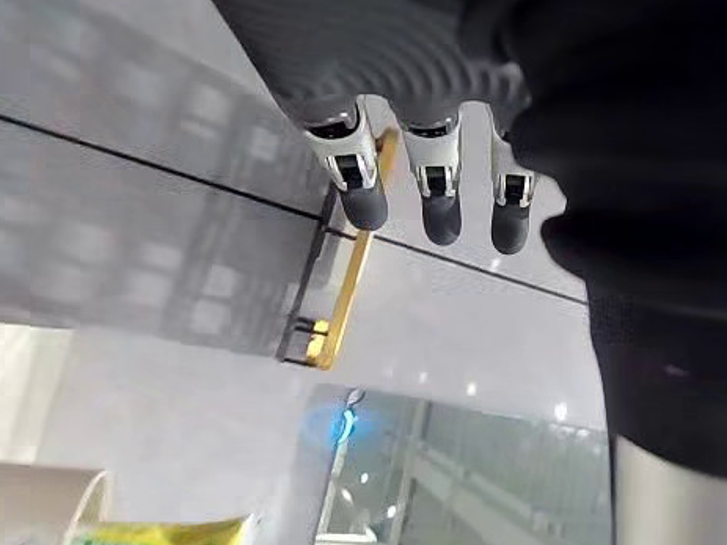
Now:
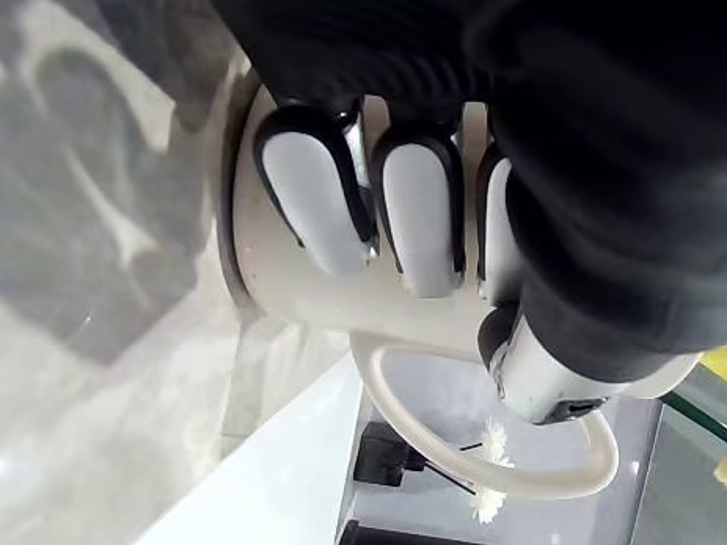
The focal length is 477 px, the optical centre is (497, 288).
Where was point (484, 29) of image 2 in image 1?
on the gripper
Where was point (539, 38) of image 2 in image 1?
on the gripper
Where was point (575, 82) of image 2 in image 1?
on the gripper
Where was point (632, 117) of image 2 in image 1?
on the gripper
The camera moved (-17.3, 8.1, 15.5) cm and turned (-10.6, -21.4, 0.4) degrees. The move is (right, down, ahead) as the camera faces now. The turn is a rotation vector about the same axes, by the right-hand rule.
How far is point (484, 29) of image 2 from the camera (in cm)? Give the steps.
Match in image 1: it moves with the camera, so can't triangulate
Depth by eye ≈ 7.0 cm
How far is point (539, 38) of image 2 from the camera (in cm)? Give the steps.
Match in image 1: it moves with the camera, so can't triangulate
Depth by eye ≈ 6.5 cm
